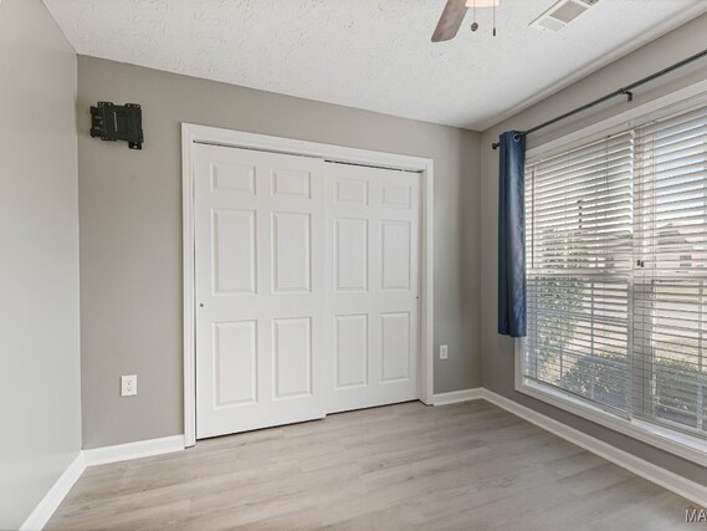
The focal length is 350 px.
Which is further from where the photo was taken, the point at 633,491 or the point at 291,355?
the point at 291,355

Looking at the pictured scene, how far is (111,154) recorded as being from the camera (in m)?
2.24

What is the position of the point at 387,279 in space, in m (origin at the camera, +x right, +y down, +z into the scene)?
(0.29, 0.12, 3.02)

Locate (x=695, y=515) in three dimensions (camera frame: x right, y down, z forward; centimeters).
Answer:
(164, 120, 162)

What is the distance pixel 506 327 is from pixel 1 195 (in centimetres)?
304

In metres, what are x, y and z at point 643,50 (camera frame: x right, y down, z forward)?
(1.66, -1.23, 1.96)

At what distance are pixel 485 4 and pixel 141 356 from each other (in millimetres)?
2670

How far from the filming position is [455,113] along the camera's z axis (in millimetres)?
2898

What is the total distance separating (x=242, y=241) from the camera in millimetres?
2551

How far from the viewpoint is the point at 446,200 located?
315 centimetres

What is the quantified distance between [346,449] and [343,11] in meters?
2.54

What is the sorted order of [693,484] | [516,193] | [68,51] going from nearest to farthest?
[693,484] → [68,51] → [516,193]

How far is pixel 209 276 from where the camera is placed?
8.12 ft

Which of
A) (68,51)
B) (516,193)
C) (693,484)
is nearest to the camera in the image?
(693,484)

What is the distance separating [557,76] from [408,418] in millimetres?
2685

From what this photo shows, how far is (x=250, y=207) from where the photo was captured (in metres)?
2.57

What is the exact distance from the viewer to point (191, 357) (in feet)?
7.90

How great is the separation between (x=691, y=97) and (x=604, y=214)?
713mm

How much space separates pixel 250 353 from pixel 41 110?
5.83ft

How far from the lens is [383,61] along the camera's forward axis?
219cm

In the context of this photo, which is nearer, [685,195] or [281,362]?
[685,195]

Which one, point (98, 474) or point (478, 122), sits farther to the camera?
point (478, 122)

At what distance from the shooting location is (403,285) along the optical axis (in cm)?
307
